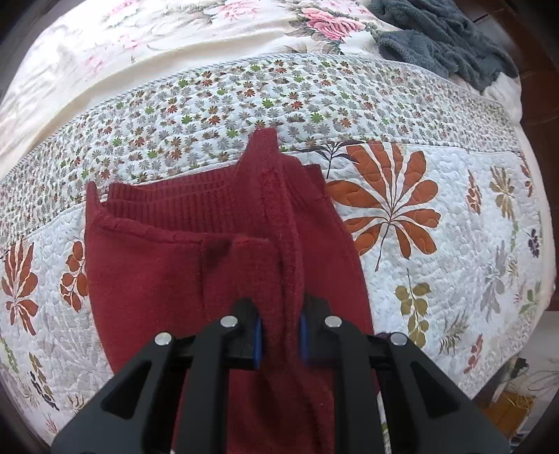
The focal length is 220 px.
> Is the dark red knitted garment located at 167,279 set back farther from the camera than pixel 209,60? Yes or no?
no
